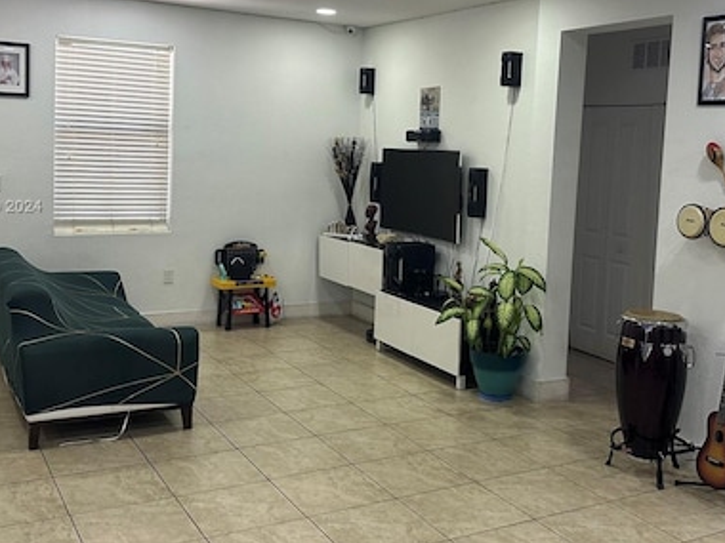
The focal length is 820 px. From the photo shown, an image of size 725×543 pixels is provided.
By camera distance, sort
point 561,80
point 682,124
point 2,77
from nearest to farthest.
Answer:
point 682,124 → point 561,80 → point 2,77

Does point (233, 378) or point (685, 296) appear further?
point (233, 378)

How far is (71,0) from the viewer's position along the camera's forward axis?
19.7 feet

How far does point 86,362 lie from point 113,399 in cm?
25

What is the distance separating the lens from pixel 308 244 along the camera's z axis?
286 inches

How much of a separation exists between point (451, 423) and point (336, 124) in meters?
3.39

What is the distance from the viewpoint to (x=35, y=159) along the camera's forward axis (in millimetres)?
6086

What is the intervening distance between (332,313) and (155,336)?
3.27 metres

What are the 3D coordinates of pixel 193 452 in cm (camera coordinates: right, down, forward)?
(-83, 89, 421)

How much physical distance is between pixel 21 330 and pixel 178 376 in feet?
2.61

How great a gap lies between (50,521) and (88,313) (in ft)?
5.43

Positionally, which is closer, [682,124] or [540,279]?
[682,124]

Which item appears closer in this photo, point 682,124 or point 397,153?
point 682,124

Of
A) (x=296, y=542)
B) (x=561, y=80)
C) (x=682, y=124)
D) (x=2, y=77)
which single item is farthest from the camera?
(x=2, y=77)

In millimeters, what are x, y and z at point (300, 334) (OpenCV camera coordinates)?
(-497, 503, 6748)

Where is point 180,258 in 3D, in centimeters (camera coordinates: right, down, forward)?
(-146, -12, 670)

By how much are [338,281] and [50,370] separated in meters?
3.24

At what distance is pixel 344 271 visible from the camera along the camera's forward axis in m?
6.90

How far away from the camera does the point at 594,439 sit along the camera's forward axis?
4.53m

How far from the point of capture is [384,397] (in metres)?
5.18

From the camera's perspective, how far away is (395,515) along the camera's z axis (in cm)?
356

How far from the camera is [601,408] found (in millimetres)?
5077

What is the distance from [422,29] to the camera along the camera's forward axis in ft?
20.8
